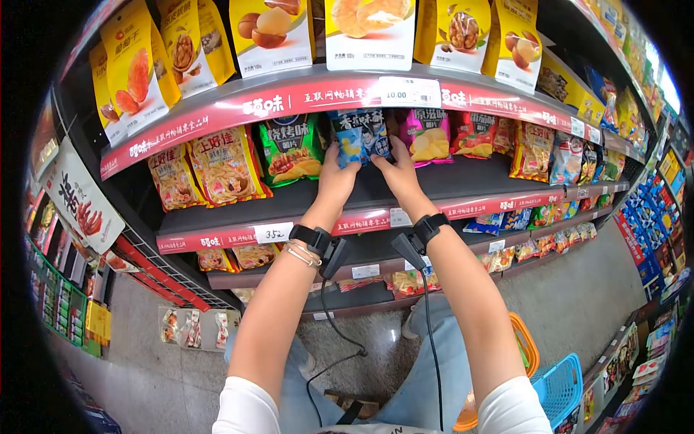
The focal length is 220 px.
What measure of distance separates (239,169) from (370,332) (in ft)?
2.67

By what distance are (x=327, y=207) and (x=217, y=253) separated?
0.45 meters

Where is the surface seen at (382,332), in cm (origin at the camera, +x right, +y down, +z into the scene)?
(8.7, 49.7, 87.3)

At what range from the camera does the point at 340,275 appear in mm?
628

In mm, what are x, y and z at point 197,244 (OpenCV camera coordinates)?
(-359, 60, 388)

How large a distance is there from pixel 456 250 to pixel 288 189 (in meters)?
0.36

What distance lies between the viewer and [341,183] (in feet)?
1.08

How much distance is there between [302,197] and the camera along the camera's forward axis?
19.03 inches

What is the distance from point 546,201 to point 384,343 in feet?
2.70

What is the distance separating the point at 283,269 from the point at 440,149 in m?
0.42

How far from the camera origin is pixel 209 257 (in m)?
0.55

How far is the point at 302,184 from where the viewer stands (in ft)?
1.55

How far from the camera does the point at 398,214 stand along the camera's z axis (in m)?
0.43

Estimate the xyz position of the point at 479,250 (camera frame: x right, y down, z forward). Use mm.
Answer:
(482, 138, 822)

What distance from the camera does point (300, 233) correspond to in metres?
0.29

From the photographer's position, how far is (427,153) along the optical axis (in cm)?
48.0

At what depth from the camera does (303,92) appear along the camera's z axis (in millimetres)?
257
